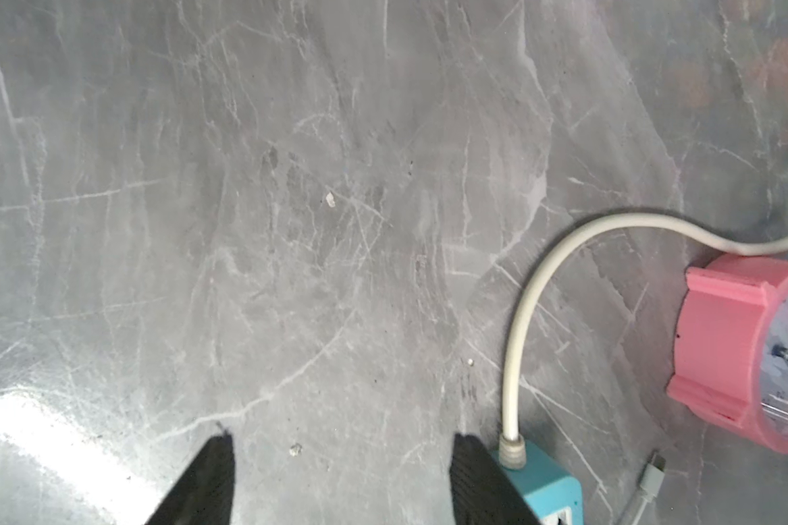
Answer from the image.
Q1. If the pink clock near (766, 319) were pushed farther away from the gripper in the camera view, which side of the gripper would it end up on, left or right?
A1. right

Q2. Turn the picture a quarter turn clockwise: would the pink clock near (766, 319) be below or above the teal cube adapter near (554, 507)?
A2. below

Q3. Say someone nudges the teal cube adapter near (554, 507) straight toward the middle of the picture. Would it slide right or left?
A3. left

